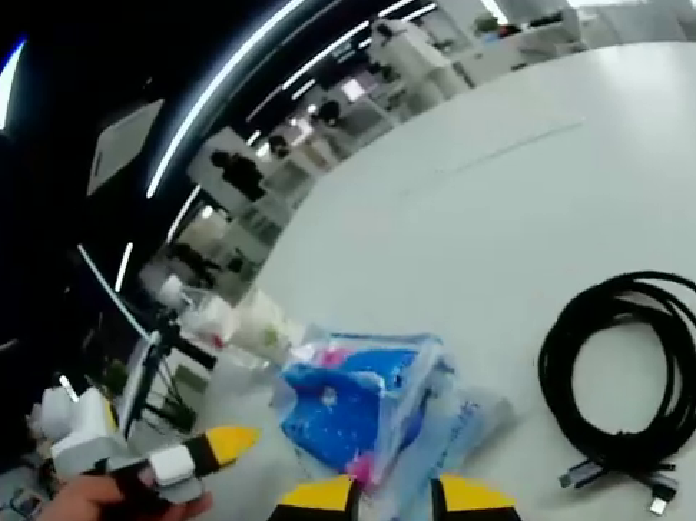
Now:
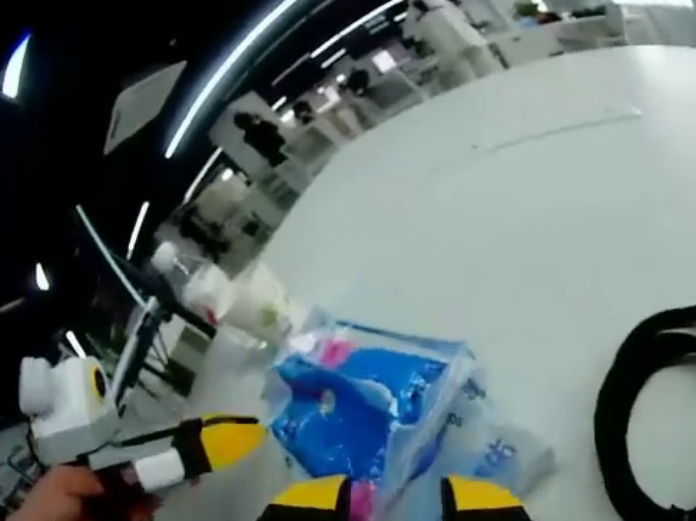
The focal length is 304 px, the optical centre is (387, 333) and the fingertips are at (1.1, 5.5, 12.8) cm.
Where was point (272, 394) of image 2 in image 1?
[280, 400]
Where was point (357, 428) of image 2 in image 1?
[355, 412]
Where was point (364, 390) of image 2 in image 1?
[358, 378]
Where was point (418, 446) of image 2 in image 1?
[404, 415]
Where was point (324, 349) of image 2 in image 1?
[322, 357]
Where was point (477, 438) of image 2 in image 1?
[451, 404]
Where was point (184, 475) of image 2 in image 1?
[194, 470]
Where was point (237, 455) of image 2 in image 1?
[245, 447]
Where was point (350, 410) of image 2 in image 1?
[349, 398]
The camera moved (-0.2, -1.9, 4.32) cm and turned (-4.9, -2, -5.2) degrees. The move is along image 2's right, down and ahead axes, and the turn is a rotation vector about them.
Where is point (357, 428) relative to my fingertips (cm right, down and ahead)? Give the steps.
In image 1: (355, 412)
Lens distortion: small
With the camera's turn undone = (355, 412) rotated by (4.9, 2, 5.2) degrees = (360, 382)
Disparity in y = 382 − 428 = -46 px
Pixels from centre = 382 − 333 = 49 px
Depth = (focal length × move down − pixels from centre × move ahead) ÷ disparity = (304 × (-1.9) − 49 × 4.32) ÷ (-46) = (-577.6 − 211.68) ÷ (-46) = -789.28 ÷ (-46) = 17.2 cm
Right of the camera ≈ -1.8 cm
Down from the camera ≈ 5.6 cm
Offset = (right, down, depth) − fingertips = (-1.8, 5.6, 17.2) − (1.1, 5.5, 12.8) = (-2.9, 0.1, 4.4) cm
Between the fingers? no
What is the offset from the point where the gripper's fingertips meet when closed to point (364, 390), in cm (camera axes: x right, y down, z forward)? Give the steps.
In image 1: (358, 378)
Lens distortion: small
With the camera's turn undone = (358, 378) rotated by (4.9, 2, 5.2) degrees = (366, 349)
Disparity in y = 349 − 390 = -41 px
Pixels from centre = 349 − 333 = 16 px
Depth = (focal length × move down − pixels from centre × move ahead) ÷ disparity = (304 × (-1.9) − 16 × 4.32) ÷ (-41) = (-577.6 − 69.12) ÷ (-41) = -646.72 ÷ (-41) = 15.8 cm
Right of the camera = (x − centre x) × depth ÷ focal length = (364 − 387) × 15.8 ÷ 304 = -1.2 cm
Down from the camera = (y − centre y) × depth ÷ focal length = (390 − 333) × 15.8 ÷ 304 = 3.0 cm
Offset = (right, down, depth) − fingertips = (-1.2, 3.0, 15.8) − (1.1, 5.5, 12.8) = (-2.3, -2.5, 3.0) cm
Between the fingers? no
